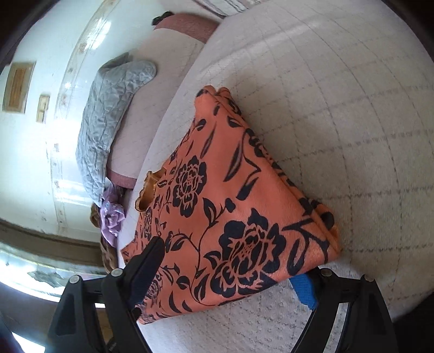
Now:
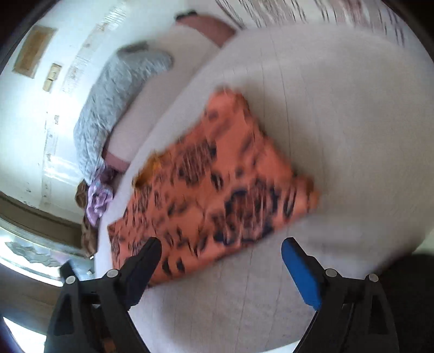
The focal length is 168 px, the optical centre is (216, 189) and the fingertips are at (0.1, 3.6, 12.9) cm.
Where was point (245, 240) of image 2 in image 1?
[244, 293]
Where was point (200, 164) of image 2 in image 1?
[192, 187]
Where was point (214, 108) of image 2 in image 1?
[199, 113]
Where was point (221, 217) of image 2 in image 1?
[217, 260]
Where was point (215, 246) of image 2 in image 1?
[214, 294]
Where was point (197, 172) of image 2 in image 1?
[190, 198]
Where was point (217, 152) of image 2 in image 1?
[207, 173]
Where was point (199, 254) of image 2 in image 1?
[200, 299]
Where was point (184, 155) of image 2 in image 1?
[176, 175]
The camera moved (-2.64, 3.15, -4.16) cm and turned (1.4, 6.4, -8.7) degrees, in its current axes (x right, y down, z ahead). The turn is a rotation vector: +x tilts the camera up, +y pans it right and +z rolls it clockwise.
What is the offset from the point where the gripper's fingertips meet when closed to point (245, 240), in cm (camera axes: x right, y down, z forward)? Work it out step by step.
Same point in image 1: (244, 293)
Lens distortion: too large to triangulate
Depth by eye ≈ 14.0 cm
Right of the camera ≈ 2.5 cm
Down from the camera ≈ 4.4 cm
Offset = (right, down, depth) - fingertips = (2.5, 4.4, 14.0) - (0.1, 3.6, 12.9) = (2.4, 0.8, 1.1) cm
Between the fingers? maybe
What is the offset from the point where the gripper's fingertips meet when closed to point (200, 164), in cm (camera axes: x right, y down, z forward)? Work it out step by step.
Same point in image 1: (192, 187)
Lens distortion: small
Without the rotation = (192, 187) rotated by (-1.4, -6.4, 8.7) degrees = (173, 186)
Disparity in x = 173 - 200 = -27 px
Pixels from centre = 173 - 216 = -43 px
Depth = (focal length · move right - pixels from centre · move ahead) / disparity = (168 · (-2.64) - (-43) · (-4.16)) / (-27) = (-443.52 - 178.88) / (-27) = -622.4 / (-27) = 23.1 cm
Right of the camera ≈ -2.2 cm
Down from the camera ≈ -3.6 cm
Offset = (right, down, depth) - fingertips = (-2.2, -3.6, 23.1) - (0.1, 3.6, 12.9) = (-2.3, -7.2, 10.2) cm
Between the fingers? no
